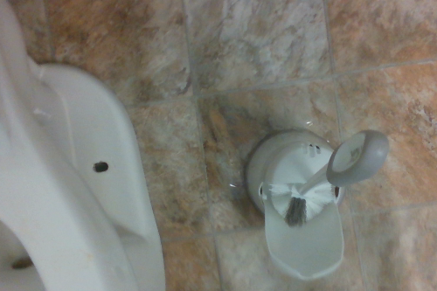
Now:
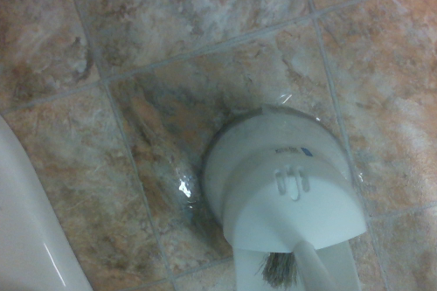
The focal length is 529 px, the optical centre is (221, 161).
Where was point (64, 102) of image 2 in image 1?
[167, 106]
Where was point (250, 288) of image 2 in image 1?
[273, 224]
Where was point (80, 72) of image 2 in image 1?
[181, 89]
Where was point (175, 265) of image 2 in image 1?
[218, 225]
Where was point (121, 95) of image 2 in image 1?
[204, 107]
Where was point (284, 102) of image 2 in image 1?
[307, 127]
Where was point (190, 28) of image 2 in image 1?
[255, 72]
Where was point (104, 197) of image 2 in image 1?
[180, 172]
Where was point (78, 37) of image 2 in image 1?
[185, 67]
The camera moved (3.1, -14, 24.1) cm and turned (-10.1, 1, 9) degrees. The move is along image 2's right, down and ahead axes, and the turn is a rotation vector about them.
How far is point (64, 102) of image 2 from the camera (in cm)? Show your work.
In image 1: (167, 106)
Lens distortion: small
Corrected for the turn = (167, 106) rotated by (10.1, -1, -9) degrees = (140, 20)
Shift in y = 20 − 102 = -82 px
Pixels from centre = 20 − 161 = -141 px
Depth = (focal length × move down − pixels from centre × move ahead) / shift = (529 × (-14) − (-141) × 24.1) / (-82) = (-7406 − (-3398.1)) / (-82) = -4007.9 / (-82) = 48.9 cm
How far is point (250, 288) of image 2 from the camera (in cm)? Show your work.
In image 1: (273, 224)
Lens distortion: small
Corrected for the turn = (273, 224) rotated by (10.1, -1, -9) degrees = (265, 123)
Shift in y = 123 − 288 = -165 px
Pixels from centre = 123 − 161 = -38 px
Depth = (focal length × move down − pixels from centre × move ahead) / shift = (529 × (-14) − (-38) × 24.1) / (-165) = (-7406 − (-915.8)) / (-165) = -6490.2 / (-165) = 39.3 cm
